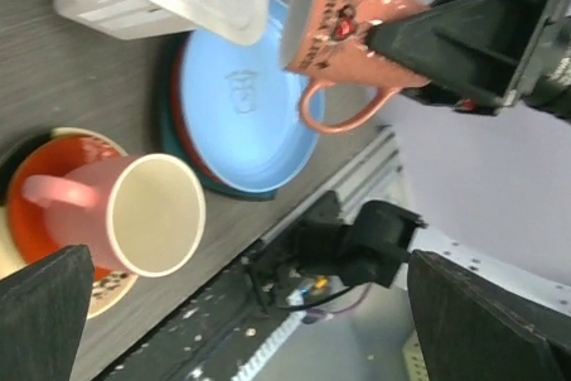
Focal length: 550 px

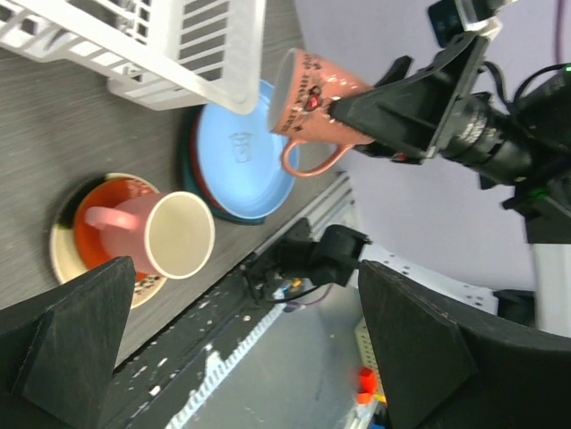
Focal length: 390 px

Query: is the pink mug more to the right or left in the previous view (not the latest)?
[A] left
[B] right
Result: A
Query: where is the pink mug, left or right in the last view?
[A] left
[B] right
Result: A
